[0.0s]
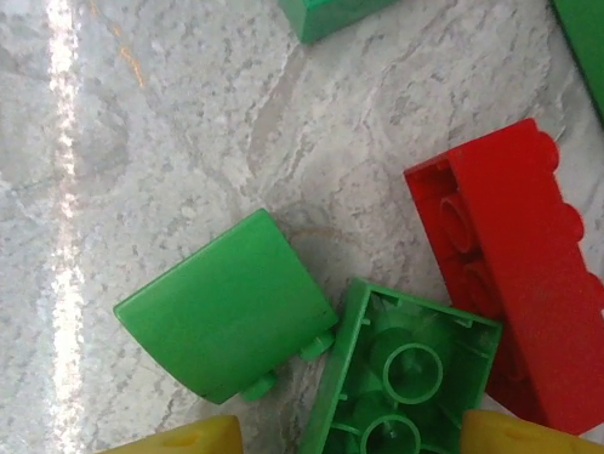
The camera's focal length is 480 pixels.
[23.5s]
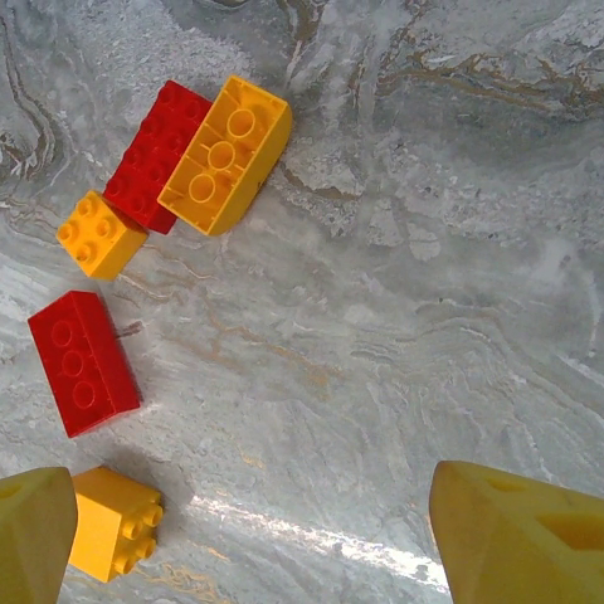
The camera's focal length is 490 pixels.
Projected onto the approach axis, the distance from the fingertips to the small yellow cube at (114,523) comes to 7.9 centimetres.
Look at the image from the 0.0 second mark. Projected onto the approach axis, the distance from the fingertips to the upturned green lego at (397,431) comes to 0.9 centimetres.
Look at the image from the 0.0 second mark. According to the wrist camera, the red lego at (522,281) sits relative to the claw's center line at 2.8 centimetres up.
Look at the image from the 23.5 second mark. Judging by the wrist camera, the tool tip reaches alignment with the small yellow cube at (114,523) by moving down.
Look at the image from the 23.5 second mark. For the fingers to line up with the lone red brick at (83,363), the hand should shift 7.9 centimetres left.
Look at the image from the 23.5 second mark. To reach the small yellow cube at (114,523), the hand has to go left.
